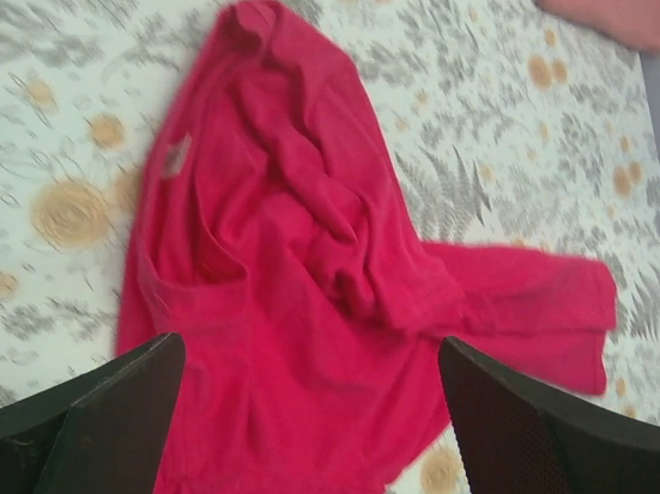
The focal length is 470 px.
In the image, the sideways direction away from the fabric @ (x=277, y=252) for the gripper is right.
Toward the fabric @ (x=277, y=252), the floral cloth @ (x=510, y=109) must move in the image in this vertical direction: down.
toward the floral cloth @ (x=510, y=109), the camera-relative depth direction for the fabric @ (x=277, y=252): farther
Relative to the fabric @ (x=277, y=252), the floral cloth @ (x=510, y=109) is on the right in the image.
